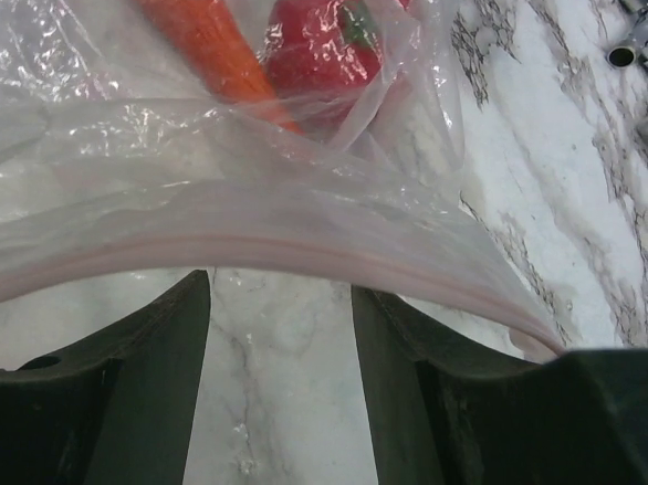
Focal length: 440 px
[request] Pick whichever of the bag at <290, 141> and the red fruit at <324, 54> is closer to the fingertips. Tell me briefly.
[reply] The nearer one: the bag.
